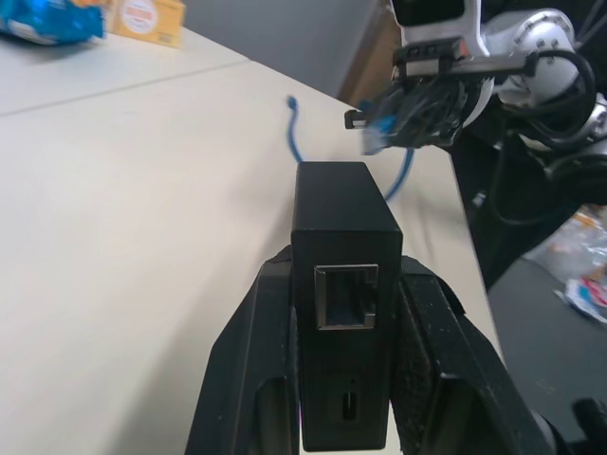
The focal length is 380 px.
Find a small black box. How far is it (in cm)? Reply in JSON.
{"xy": [346, 237], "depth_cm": 6.9}
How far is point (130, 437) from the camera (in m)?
0.13
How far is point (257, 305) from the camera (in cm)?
7.0
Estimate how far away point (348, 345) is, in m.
0.07
